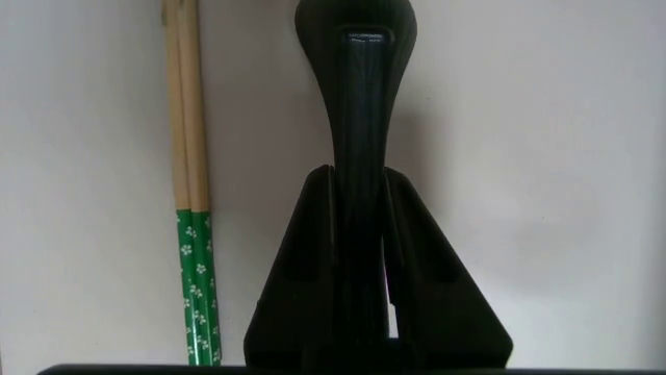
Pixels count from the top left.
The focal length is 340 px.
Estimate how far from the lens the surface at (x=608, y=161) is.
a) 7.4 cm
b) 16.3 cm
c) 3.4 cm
b)
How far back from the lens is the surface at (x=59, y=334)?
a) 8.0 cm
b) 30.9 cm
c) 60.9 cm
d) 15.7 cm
d)
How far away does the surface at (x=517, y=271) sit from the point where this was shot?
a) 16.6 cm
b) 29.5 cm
a)
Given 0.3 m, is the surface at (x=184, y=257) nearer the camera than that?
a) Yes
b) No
a)
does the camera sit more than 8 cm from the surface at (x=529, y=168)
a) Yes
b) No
a)
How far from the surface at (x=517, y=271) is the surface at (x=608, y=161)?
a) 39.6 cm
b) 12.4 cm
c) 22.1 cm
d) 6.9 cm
d)
